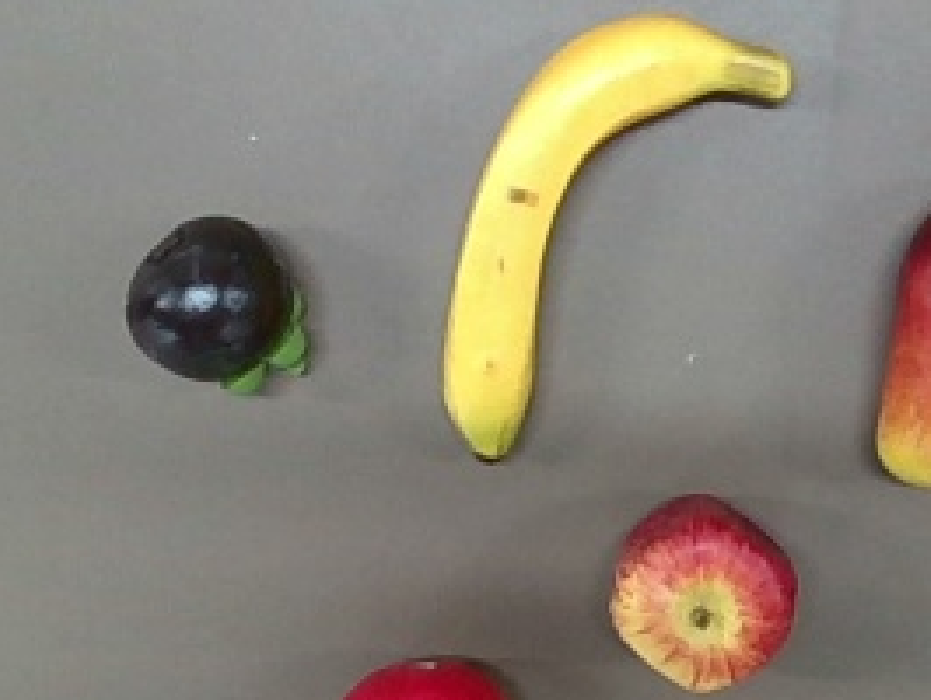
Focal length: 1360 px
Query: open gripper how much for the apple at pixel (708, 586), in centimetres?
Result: 6.8 centimetres.
